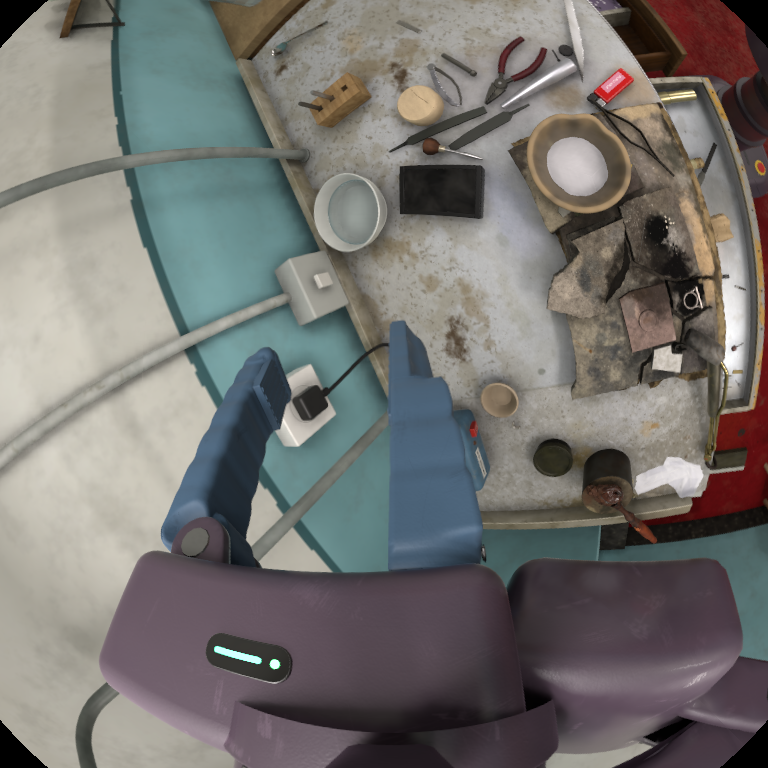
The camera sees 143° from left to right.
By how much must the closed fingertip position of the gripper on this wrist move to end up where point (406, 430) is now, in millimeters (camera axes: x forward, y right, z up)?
(-98, 1, -37)

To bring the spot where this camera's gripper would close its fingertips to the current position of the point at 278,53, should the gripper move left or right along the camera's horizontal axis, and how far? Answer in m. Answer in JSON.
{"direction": "left", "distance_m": 0.211}

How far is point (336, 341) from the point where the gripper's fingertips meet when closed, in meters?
0.341

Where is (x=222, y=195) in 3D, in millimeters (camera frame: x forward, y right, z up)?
(366, -249, 290)

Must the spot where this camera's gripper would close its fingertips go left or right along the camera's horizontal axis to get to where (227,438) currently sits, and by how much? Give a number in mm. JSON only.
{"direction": "left", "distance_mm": 71}

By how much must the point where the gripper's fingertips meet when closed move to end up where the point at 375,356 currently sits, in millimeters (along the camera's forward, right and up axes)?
(329, -20, 24)

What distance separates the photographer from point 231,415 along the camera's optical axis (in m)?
0.128

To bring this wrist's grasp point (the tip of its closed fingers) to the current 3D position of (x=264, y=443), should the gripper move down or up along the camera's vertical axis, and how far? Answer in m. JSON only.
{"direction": "down", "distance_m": 0.054}

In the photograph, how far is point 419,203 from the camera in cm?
36.8

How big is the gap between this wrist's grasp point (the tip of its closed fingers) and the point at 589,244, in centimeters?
26.1

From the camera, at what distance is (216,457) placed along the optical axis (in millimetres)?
106

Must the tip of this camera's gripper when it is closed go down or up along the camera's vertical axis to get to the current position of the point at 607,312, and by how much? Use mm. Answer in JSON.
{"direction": "up", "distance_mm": 64}

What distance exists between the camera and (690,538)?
88.9cm

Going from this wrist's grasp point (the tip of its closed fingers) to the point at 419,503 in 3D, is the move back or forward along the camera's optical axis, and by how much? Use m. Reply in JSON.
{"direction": "back", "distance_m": 0.122}

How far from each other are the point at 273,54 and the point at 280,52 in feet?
0.053

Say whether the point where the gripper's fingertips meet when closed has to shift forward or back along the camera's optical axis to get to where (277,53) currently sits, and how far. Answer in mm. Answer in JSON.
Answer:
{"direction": "forward", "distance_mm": 127}

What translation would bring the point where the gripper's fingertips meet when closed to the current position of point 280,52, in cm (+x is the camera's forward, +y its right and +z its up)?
(12.5, -20.6, 61.9)

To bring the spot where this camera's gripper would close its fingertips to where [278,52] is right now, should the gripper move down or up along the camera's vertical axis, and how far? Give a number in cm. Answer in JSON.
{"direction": "up", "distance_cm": 62.1}
